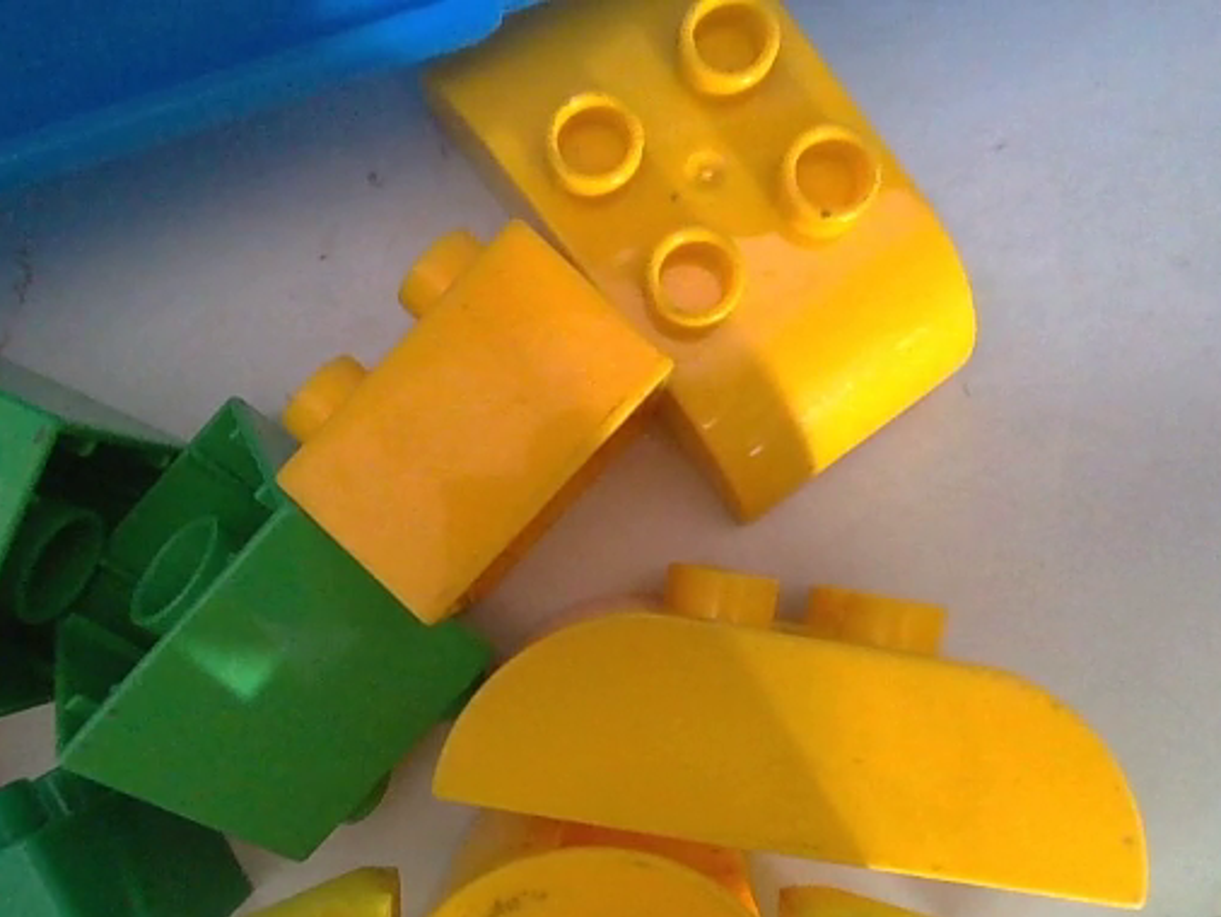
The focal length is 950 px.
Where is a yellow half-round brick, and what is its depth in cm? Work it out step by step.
Location: (804, 761)
Edge pixels: (478, 694), (1133, 797)
Size in the image = √((1133 − 478)² + (797 − 694)²) = 663 px
True size ≈ 5.8 cm
Distance from the camera = focal length × true size / size in the image = 950 × 5.8 / 663 = 8.3 cm
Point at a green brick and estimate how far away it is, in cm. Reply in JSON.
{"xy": [273, 664], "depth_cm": 8.6}
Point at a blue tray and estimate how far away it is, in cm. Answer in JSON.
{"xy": [56, 97], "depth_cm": 8.3}
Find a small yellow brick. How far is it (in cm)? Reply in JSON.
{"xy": [478, 411], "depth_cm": 8.1}
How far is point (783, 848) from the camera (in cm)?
8.2
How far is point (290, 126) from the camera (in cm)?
11.1
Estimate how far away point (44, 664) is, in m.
0.097
